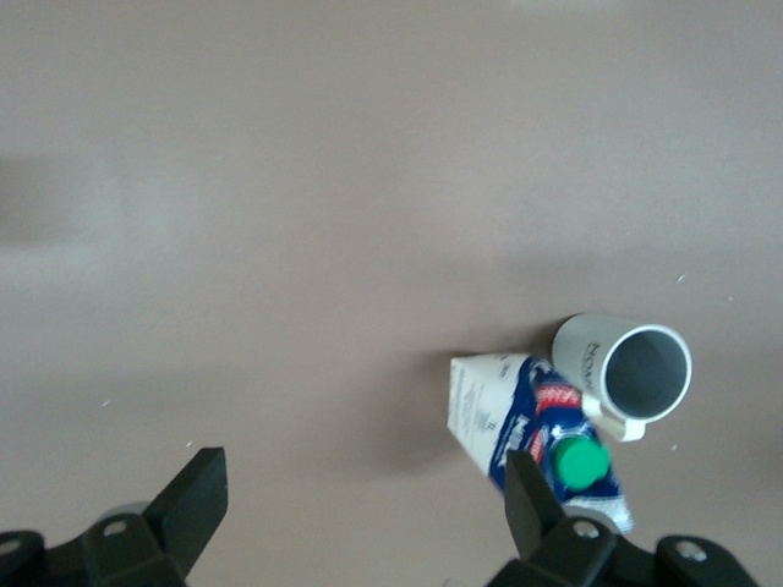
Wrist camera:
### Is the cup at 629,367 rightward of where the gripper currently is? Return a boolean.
True

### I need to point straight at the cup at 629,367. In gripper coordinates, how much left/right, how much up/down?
Right 9.4 in and down 1.2 in.

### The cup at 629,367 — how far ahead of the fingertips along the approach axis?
Approximately 11.6 in.

